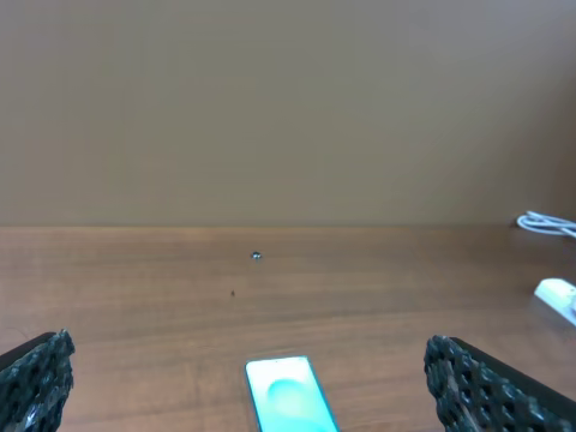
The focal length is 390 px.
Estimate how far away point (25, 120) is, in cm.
50.8
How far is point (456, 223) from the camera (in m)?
0.782
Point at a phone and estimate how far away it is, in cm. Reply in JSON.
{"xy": [286, 391], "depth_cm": 37.0}
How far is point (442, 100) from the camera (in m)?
0.638
